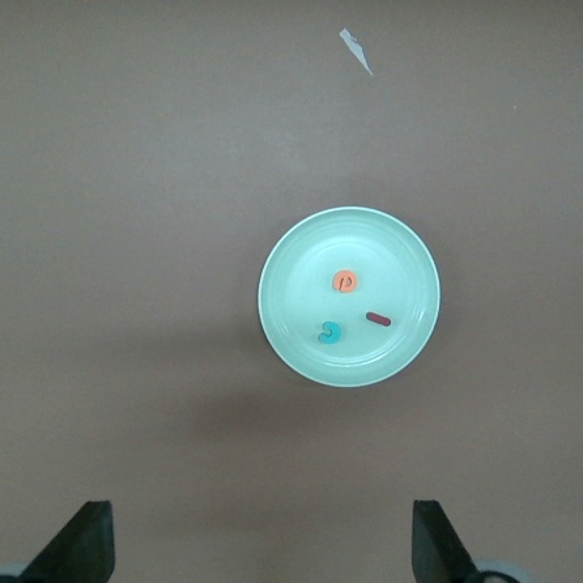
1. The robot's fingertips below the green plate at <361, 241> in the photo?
Yes.
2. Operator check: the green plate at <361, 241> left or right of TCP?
Right.
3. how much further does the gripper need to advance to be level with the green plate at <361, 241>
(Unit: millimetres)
402 mm.
